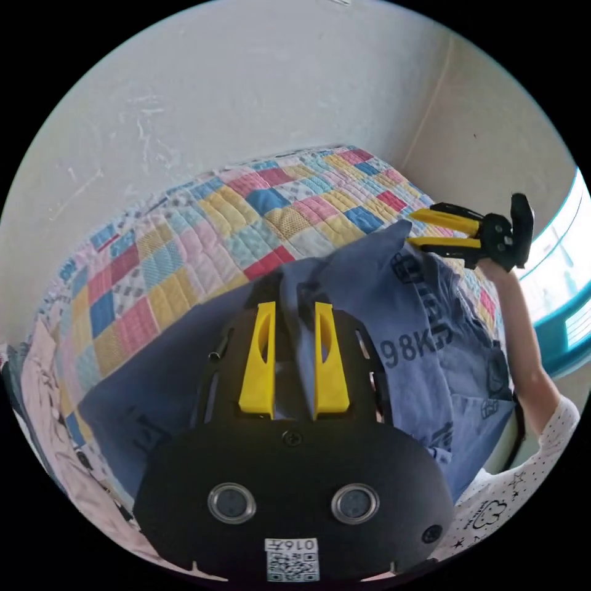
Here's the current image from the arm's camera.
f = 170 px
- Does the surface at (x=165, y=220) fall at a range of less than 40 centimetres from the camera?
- Yes
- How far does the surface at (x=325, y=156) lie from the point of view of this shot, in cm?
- Maybe 36.6 centimetres.
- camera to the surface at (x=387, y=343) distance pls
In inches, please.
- The surface at (x=387, y=343) sits about 6.9 inches away.
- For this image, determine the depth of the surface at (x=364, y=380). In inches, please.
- It's 2.7 inches away.
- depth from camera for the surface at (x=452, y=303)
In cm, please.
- 21.4 centimetres, roughly.
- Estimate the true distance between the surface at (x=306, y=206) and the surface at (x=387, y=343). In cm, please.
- It's about 24.3 centimetres.
